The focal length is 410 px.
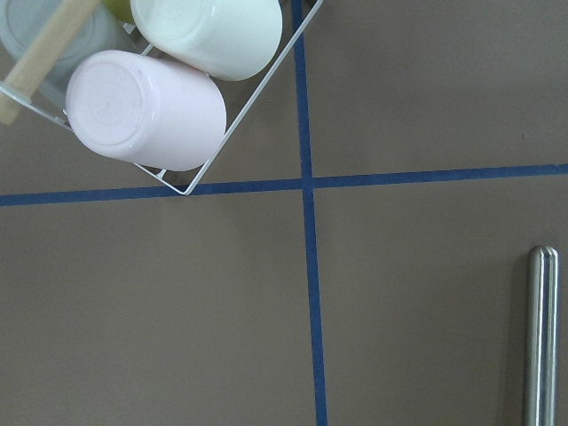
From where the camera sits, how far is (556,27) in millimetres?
387

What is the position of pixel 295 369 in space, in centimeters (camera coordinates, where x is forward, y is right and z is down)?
(37.5, 1.0, 14.0)

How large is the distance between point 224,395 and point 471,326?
0.770ft

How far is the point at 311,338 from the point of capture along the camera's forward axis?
0.38 m

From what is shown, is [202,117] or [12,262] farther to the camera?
[12,262]

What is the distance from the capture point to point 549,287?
1.201 ft

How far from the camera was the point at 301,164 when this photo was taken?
38.1 centimetres

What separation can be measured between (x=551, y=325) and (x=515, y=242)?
7.8cm

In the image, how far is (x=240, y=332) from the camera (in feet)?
1.23

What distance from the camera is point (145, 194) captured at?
377mm

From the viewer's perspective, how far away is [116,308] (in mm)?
374

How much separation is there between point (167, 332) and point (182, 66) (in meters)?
0.24

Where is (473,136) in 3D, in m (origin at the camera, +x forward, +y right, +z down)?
(0.383, 0.176, -0.074)

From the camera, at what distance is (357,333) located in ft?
1.24

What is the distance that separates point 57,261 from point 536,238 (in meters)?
0.44

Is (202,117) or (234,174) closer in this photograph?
(202,117)

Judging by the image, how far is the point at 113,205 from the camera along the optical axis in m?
0.38

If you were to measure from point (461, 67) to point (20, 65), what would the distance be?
353mm

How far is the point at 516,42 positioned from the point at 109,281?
0.44 metres

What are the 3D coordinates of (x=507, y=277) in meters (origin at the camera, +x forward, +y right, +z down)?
(0.380, 0.205, 0.057)

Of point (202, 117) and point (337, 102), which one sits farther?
point (337, 102)
